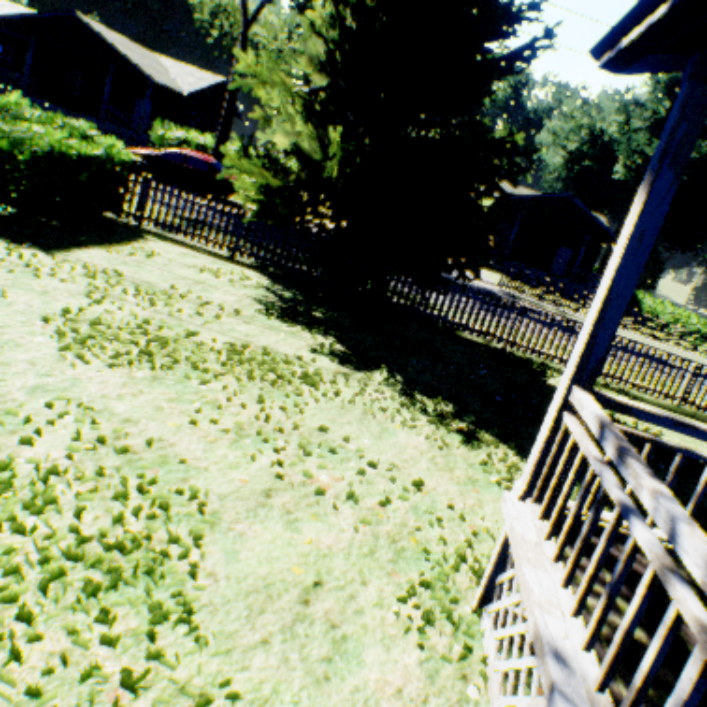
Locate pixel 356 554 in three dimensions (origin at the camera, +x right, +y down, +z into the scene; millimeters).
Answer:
(51, 1717, 5205)

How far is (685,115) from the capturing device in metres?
3.76

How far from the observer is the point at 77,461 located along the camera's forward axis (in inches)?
213

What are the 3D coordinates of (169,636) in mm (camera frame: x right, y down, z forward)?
(-1106, 1739, 3887)

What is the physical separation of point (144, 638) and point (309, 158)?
10.4 m

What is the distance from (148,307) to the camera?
996cm

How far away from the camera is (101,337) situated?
7.87m

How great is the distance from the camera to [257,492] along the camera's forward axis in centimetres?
570

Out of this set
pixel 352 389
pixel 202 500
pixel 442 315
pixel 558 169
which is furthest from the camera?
pixel 558 169

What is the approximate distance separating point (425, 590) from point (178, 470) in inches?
96.9

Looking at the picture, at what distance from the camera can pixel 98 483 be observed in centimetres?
518

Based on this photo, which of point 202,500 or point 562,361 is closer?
point 202,500

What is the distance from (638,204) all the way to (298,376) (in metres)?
5.74

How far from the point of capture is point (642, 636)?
346 centimetres

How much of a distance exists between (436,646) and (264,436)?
3.14 meters

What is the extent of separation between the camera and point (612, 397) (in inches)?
171

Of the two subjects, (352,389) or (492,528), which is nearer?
(492,528)

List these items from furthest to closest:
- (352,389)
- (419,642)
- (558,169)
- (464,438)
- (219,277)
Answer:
(558,169) → (219,277) → (352,389) → (464,438) → (419,642)

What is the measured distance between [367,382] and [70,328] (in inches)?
166

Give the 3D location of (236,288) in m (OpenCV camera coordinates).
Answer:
(-2.39, -1.38, 12.94)

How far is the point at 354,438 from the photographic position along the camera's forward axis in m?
7.46

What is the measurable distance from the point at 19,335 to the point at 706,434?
7.34 m

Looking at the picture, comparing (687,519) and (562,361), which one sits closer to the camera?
(687,519)
